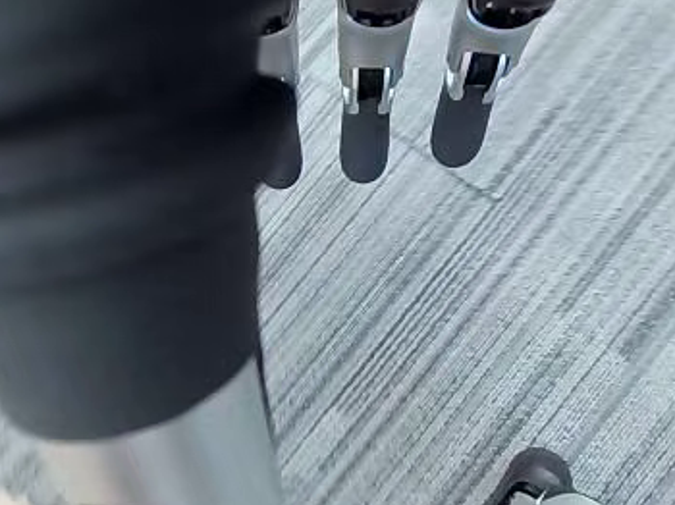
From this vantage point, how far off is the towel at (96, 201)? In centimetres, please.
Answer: I can't see the towel here.
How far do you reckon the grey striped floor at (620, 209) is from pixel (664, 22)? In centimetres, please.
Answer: Looks like 21.2 cm.
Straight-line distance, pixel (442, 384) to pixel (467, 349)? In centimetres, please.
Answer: roughly 4.3 cm
